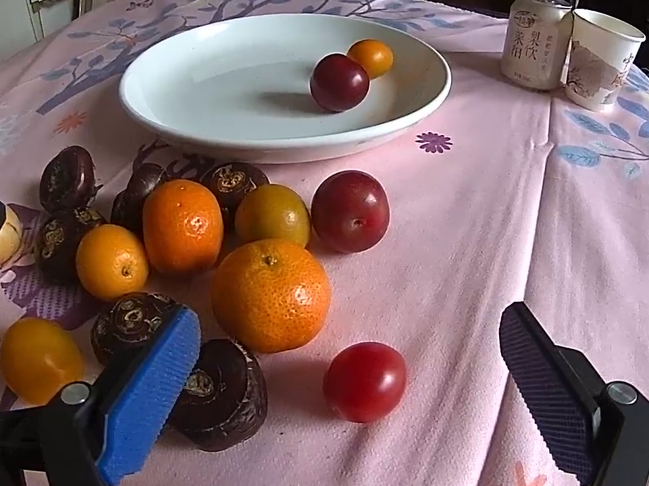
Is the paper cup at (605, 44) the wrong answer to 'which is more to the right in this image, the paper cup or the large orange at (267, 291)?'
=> no
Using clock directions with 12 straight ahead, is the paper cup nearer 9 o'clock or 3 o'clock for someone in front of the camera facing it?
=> 9 o'clock
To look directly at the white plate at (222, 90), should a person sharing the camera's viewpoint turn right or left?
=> left
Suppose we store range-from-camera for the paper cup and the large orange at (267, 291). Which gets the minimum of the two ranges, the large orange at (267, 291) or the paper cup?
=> the large orange
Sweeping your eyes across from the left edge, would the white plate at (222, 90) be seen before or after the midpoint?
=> before
